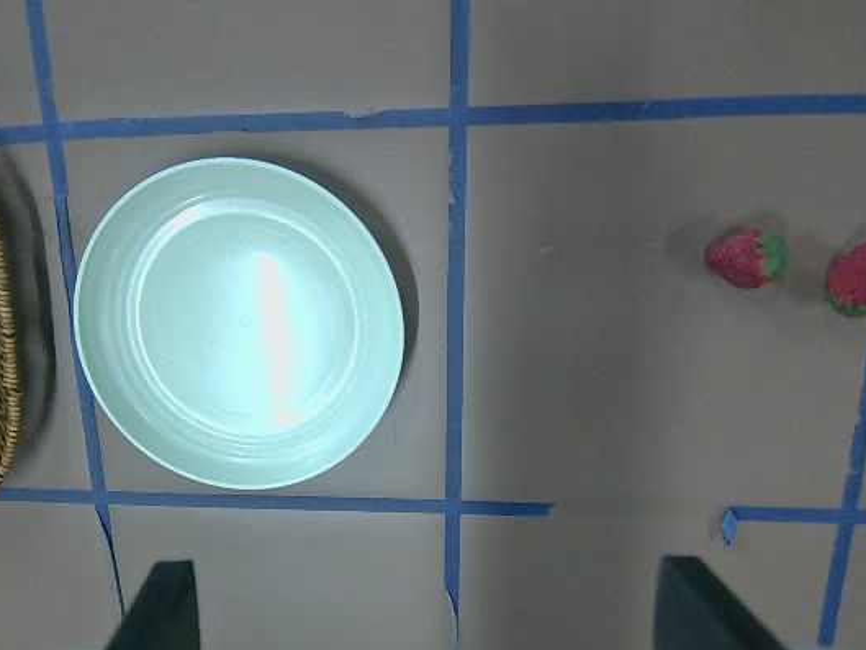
the plate width estimate	19.6 centimeters
the plate depth (from camera)	46.7 centimeters
